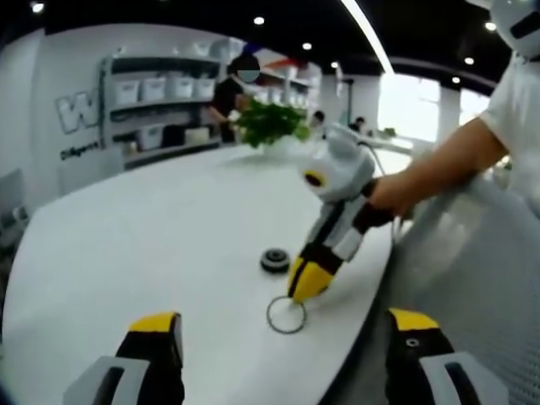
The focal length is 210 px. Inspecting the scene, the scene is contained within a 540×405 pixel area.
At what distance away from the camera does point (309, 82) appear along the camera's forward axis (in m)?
4.000

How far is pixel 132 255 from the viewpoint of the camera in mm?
313

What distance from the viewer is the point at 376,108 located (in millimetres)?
4388

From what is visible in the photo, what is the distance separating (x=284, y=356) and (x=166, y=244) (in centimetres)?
28.9

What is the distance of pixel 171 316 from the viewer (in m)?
0.091

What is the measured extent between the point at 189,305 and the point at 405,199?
11.99 inches

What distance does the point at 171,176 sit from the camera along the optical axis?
0.787 meters

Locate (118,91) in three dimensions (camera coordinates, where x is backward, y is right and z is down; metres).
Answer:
(-1.410, -1.451, -1.083)

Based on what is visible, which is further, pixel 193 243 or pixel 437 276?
pixel 193 243

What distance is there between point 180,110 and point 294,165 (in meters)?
2.349

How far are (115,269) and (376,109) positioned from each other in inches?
220.24

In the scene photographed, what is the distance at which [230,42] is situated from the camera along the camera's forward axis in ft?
7.256

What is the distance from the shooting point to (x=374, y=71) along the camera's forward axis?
4.111 meters

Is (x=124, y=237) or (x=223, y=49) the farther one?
(x=223, y=49)

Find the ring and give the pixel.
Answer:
(270,315)

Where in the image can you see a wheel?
(275, 260)

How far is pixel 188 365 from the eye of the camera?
0.495ft

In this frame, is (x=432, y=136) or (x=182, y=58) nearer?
(x=182, y=58)

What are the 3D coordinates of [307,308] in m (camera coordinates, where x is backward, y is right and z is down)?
(-0.228, 0.044, 0.127)
